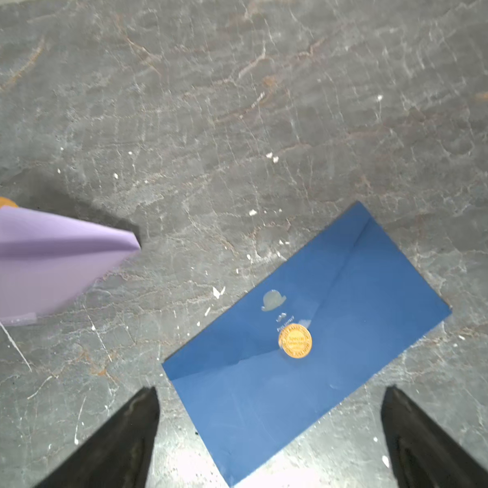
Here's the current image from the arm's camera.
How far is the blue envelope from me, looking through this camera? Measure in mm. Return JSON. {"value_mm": 229}
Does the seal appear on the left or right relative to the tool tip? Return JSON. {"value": "right"}
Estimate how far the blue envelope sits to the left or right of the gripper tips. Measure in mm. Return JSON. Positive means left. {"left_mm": -37}
